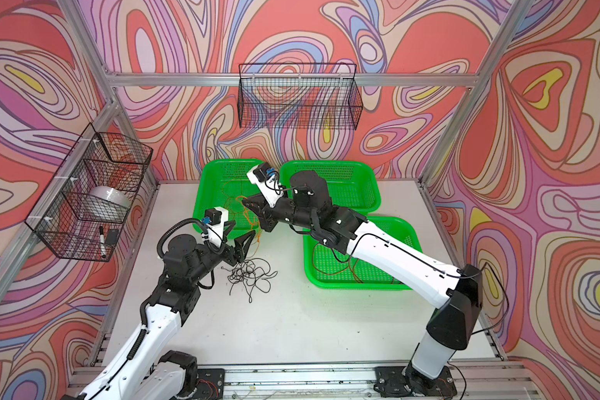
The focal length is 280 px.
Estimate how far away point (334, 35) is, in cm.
86.4
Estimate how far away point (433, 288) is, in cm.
45.6
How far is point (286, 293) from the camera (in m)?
0.91
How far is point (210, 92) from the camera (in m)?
0.98
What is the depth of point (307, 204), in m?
0.55
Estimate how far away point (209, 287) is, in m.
0.66
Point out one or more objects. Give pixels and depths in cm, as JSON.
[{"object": "white tape roll", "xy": [113, 202], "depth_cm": 71.5}]
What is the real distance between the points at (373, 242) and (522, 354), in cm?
66.3
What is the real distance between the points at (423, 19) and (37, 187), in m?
1.13
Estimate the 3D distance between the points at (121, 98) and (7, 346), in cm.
77.6
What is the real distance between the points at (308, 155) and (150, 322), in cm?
88.0
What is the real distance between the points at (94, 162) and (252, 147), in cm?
57.1
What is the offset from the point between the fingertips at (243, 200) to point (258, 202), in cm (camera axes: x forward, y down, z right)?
-6.1, 0.7, 4.1
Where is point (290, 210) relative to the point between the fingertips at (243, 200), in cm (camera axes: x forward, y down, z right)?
-9.5, 2.4, 11.2
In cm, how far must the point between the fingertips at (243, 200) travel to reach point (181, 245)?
18.9
